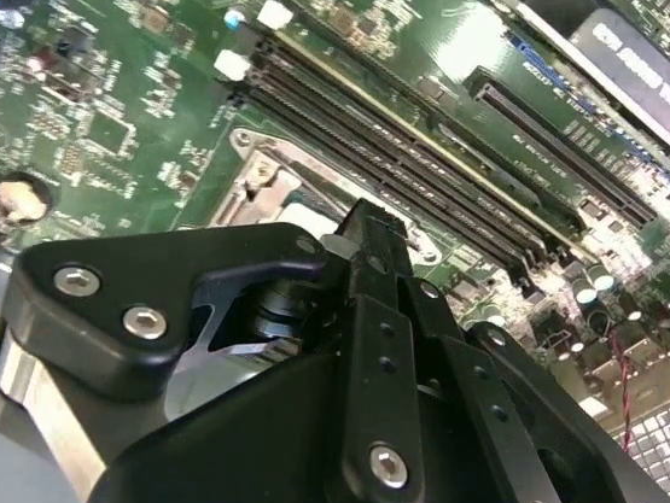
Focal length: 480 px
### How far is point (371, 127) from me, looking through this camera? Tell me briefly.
From where the picture was taken, point (371, 127) is about 18.0 cm away.

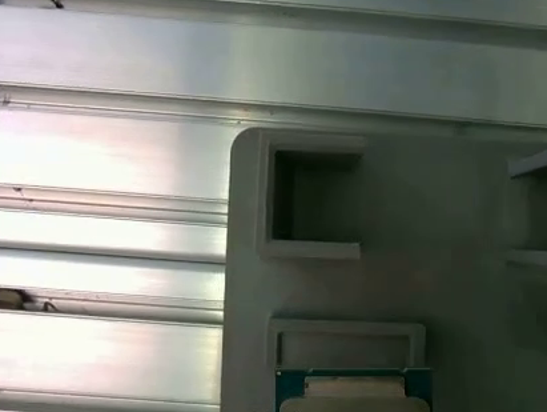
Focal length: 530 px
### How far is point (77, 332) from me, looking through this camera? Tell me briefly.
From where the picture was taken, point (77, 332) is about 21.1 cm away.

